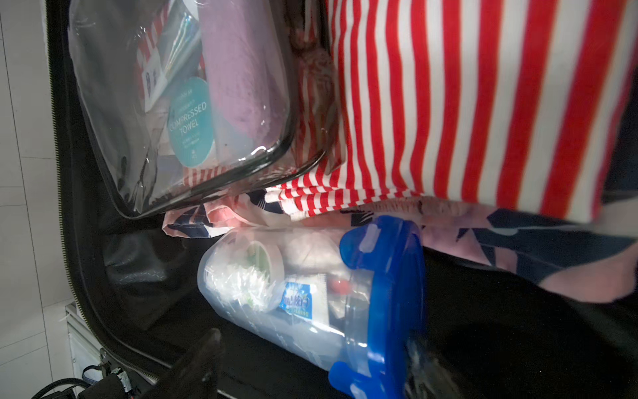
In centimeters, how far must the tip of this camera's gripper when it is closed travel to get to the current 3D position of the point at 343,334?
1.8

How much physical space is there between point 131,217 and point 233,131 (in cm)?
11.7

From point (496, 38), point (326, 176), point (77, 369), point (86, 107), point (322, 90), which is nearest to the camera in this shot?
point (496, 38)

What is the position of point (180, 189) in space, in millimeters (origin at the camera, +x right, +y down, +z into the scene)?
(-91, -16, 159)

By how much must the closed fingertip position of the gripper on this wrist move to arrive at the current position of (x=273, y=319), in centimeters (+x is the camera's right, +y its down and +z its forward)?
(-2.1, 1.1, 4.5)

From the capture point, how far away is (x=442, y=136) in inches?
2.87

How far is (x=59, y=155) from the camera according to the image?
18.0 centimetres

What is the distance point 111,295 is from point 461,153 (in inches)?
10.29

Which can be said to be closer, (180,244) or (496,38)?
(496,38)

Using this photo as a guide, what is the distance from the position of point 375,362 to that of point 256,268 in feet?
0.296

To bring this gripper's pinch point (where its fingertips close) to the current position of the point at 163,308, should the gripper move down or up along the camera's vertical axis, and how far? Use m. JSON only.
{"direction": "down", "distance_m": 0.029}

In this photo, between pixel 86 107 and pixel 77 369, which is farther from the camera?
pixel 77 369

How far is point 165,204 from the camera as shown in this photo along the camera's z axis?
0.514 feet

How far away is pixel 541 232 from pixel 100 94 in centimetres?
28.6

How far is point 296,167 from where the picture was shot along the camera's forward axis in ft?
0.402

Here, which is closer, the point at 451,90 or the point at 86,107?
the point at 451,90

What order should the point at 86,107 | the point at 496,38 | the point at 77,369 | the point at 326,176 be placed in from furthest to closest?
the point at 77,369 → the point at 86,107 → the point at 326,176 → the point at 496,38

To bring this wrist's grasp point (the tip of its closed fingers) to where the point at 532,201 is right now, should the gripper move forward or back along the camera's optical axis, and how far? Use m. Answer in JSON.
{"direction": "back", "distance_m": 0.034}

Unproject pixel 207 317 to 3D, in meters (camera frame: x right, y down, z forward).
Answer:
(-0.084, 0.082, 0.188)

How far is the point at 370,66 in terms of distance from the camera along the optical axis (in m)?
0.087

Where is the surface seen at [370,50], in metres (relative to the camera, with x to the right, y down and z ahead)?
(0.024, -0.058, 0.085)

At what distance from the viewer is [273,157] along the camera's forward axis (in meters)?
0.096

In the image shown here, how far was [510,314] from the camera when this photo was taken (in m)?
0.135

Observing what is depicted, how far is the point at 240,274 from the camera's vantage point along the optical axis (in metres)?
0.153

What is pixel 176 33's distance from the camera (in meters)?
0.150

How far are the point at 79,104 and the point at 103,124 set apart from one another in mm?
22
